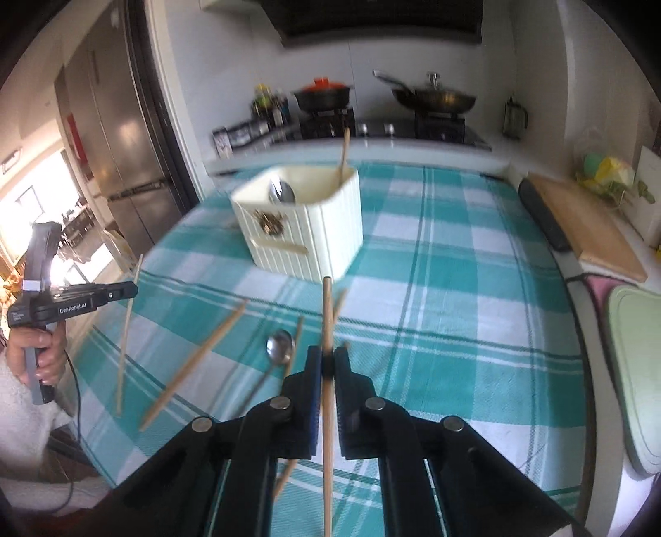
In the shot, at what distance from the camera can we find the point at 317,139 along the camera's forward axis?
2.530ft

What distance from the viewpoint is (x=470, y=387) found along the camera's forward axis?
22.6cm

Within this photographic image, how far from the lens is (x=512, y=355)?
23.8 cm

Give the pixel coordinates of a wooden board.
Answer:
(583, 223)

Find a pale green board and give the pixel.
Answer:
[638,372]

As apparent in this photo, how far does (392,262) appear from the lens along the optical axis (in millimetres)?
377

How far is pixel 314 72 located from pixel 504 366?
53.79 inches

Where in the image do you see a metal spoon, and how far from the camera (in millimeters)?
(280, 345), 285 millimeters

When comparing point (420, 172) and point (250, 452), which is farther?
point (420, 172)

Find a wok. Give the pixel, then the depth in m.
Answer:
(434, 99), 0.602 m

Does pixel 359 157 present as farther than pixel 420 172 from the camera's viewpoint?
Yes

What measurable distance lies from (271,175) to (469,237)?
360mm

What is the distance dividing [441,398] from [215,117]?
1144 millimetres

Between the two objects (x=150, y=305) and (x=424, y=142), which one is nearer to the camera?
(x=150, y=305)

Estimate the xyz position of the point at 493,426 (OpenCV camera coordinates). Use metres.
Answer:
(0.173, 0.145, 0.189)

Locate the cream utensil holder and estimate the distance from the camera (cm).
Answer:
(306, 223), 29.3 cm

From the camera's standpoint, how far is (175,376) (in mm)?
285

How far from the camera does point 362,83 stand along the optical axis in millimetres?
919

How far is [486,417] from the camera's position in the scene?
0.650 ft

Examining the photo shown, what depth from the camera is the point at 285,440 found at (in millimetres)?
62

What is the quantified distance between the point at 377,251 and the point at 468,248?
0.517 ft

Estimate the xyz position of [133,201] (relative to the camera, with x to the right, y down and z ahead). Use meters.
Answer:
(-1.054, -0.458, 1.038)

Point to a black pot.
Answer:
(324,95)
